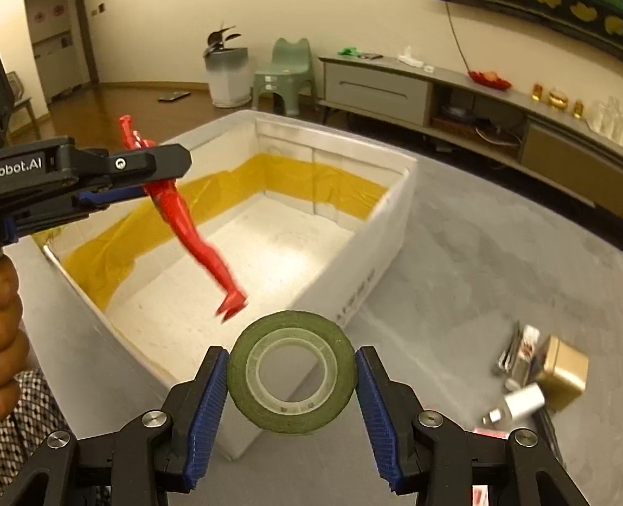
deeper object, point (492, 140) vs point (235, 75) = Point (235, 75)
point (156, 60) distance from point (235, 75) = 1.56m
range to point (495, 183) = 1.42m
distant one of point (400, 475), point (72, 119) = Point (72, 119)
